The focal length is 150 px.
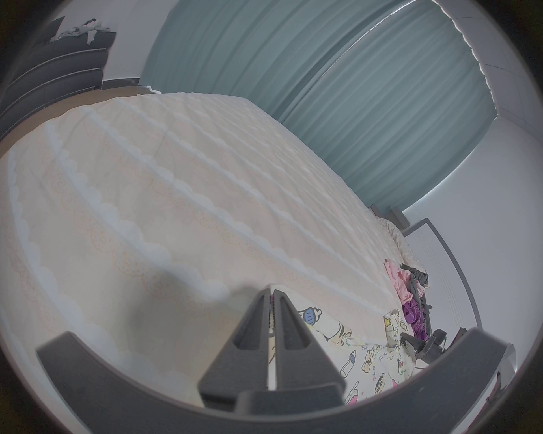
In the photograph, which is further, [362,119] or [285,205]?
[362,119]

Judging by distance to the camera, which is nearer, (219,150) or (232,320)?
(232,320)

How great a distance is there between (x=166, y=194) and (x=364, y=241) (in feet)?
1.866

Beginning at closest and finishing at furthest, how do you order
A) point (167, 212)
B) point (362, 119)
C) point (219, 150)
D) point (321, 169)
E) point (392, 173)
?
1. point (167, 212)
2. point (219, 150)
3. point (321, 169)
4. point (362, 119)
5. point (392, 173)

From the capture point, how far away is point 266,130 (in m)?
0.523

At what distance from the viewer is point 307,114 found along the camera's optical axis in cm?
104.2

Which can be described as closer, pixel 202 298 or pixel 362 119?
pixel 202 298

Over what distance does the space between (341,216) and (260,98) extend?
1207 millimetres

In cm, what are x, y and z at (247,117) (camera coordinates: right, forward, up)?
(-9.3, 49.7, 38.7)

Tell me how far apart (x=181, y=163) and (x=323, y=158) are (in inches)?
53.06

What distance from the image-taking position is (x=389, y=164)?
1.165m

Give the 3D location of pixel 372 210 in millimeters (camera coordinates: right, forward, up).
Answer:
(1228, 1554, 83)

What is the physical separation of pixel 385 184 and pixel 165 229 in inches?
72.40

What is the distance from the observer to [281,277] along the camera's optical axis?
16.2 centimetres

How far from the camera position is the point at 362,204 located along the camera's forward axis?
3.271 feet

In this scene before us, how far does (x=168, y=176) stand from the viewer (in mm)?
144

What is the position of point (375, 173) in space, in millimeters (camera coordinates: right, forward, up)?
(1067, 1264, 445)

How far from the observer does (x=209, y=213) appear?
0.153m

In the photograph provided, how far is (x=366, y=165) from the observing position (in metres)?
1.232

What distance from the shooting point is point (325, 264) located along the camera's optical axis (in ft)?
0.764

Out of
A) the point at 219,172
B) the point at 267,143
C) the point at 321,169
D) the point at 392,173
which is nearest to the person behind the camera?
the point at 219,172

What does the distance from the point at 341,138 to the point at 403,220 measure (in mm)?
1217

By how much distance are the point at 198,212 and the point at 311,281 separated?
16.6cm
